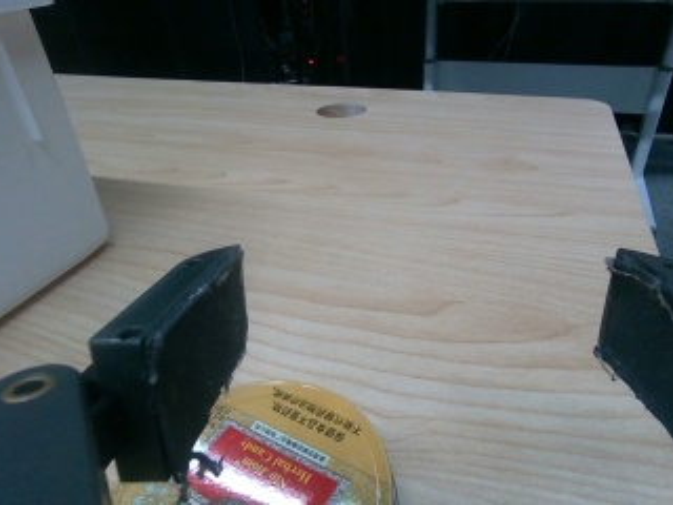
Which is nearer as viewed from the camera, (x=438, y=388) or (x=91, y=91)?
(x=438, y=388)

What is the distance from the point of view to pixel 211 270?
85 millimetres

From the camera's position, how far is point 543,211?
0.872 feet

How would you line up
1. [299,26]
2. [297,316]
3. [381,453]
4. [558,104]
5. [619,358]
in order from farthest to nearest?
[299,26]
[558,104]
[297,316]
[381,453]
[619,358]

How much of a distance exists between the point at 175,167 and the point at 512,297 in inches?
10.71

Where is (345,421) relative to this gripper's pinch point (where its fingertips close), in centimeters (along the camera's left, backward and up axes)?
(1.6, -1.9, -4.2)

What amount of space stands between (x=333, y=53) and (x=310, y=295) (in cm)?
201.6

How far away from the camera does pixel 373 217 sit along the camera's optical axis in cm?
27.4

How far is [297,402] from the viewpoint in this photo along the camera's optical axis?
13.7 cm

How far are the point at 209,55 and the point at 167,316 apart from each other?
7.509 ft

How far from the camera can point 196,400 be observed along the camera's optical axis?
0.077 m

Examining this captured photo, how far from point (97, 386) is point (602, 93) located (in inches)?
68.96

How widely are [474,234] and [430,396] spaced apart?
4.53 inches

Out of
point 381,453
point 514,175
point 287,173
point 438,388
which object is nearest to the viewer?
point 381,453

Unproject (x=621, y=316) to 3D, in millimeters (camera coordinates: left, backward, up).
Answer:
(-56, -85, -13)

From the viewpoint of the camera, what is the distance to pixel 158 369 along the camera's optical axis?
65mm

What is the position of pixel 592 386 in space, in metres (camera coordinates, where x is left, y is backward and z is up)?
(-0.094, -0.159, -0.049)

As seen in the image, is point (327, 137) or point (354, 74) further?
point (354, 74)

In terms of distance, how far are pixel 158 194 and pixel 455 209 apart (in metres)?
0.199

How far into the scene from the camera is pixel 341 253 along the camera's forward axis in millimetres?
244

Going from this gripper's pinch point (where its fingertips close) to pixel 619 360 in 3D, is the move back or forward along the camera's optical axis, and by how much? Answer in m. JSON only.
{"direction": "back", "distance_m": 0.025}

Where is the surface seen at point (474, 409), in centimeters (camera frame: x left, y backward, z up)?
(-4.8, -15.6, -5.5)

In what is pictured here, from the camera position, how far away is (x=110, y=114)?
49.3 cm

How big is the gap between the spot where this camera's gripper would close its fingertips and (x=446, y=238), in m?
0.145

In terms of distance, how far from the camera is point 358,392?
168 mm

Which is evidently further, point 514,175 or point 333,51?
point 333,51

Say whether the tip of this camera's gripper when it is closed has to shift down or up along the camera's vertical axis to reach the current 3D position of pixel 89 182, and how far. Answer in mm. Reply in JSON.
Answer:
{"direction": "up", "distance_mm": 43}
